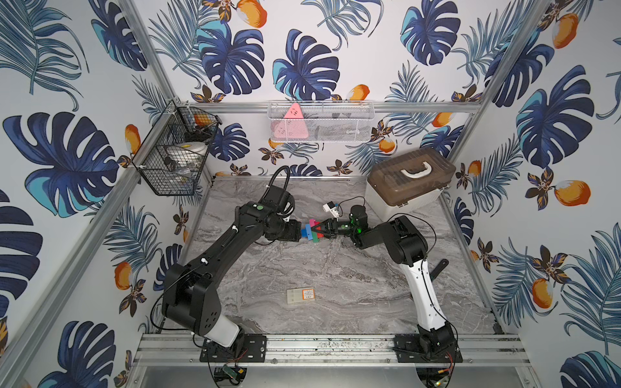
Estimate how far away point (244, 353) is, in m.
0.746
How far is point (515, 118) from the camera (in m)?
0.804
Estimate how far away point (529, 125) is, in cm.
75.0
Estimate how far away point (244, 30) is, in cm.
76.4
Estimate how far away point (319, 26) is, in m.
0.754
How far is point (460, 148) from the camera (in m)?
1.081
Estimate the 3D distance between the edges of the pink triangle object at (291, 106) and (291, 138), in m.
0.115
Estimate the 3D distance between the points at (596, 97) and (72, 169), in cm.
125.0
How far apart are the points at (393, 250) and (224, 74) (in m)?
0.832
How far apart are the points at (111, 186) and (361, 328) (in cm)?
86.0
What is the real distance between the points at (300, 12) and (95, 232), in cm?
82.0
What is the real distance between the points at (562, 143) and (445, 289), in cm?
56.4
